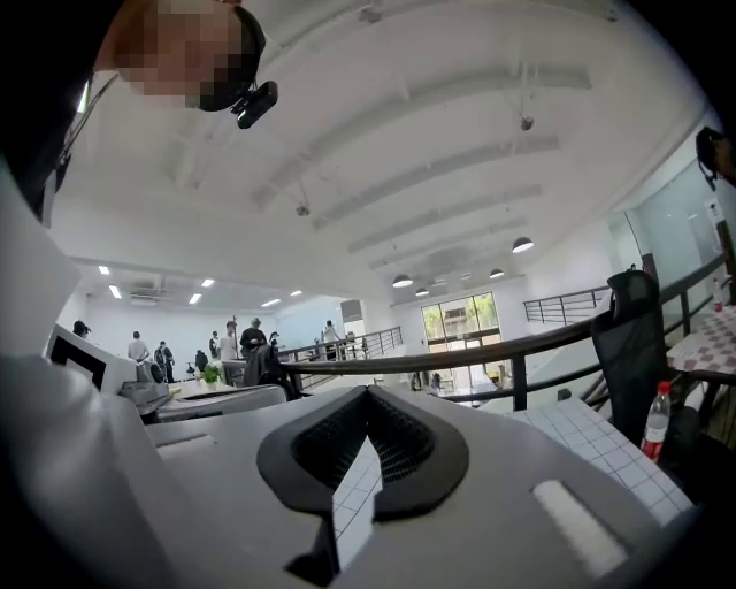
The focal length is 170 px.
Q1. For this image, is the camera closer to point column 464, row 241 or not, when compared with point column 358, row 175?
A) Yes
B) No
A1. B)

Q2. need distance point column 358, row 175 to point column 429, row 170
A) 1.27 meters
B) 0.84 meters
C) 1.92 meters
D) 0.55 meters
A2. A)

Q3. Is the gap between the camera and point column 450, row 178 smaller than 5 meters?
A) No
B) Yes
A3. B)

